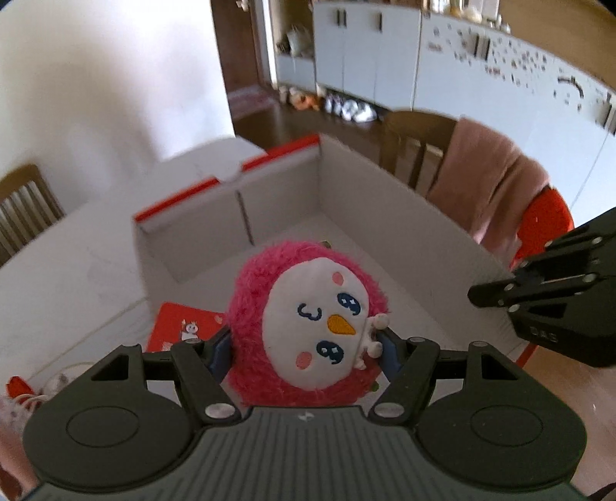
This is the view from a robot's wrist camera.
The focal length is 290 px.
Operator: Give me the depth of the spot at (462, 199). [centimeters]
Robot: 51.2 centimeters
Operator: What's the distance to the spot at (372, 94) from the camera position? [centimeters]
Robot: 192.4 centimeters
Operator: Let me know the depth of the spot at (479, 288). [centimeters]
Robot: 17.5 centimeters
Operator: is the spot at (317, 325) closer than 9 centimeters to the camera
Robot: no
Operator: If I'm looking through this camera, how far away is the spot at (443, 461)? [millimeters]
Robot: 39 millimeters
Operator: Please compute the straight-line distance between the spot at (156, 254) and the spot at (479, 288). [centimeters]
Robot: 29.2 centimeters
